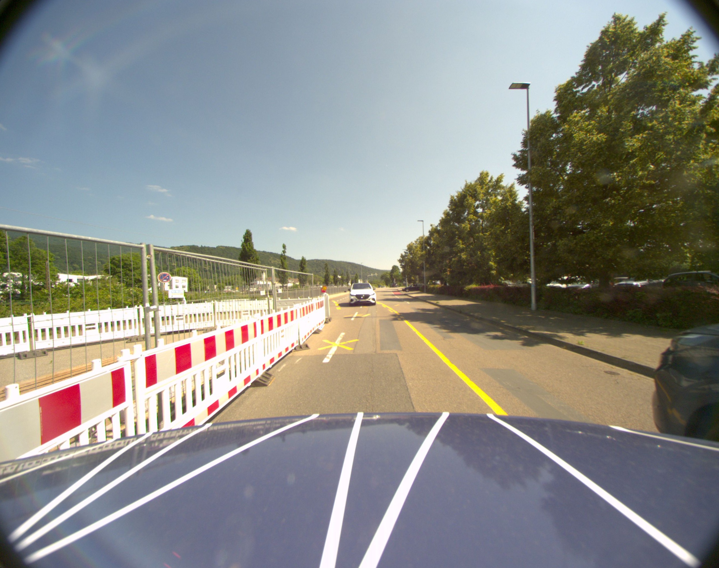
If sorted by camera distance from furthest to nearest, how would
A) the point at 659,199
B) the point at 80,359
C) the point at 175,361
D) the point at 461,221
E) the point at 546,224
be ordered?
the point at 461,221
the point at 546,224
the point at 659,199
the point at 80,359
the point at 175,361

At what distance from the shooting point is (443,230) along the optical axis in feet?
88.3

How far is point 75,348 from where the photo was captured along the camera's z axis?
7363 millimetres

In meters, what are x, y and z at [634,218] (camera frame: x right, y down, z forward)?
(9.61, -2.39, 8.88)

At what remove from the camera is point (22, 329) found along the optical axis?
263 inches

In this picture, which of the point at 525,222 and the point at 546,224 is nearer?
the point at 546,224

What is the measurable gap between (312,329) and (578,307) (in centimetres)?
965

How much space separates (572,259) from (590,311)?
1883 millimetres

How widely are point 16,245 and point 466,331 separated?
4021 inches

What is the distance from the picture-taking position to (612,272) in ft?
36.7

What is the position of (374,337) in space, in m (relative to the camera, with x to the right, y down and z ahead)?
(0.42, 1.58, 7.91)

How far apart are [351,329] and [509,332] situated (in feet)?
17.3

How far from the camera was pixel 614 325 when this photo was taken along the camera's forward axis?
7.86 metres

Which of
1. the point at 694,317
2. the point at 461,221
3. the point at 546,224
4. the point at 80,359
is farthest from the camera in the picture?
the point at 461,221

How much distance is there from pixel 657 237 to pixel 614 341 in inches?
161

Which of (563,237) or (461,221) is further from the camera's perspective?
(461,221)

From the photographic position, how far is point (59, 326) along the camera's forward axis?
23.4 feet

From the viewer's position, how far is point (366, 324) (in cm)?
1022

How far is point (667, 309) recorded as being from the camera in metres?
6.55

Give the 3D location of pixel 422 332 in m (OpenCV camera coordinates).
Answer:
(2.10, 1.55, 8.62)

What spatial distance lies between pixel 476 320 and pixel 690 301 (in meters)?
5.67

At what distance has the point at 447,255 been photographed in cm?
2451

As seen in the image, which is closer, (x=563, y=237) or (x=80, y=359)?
(x=80, y=359)
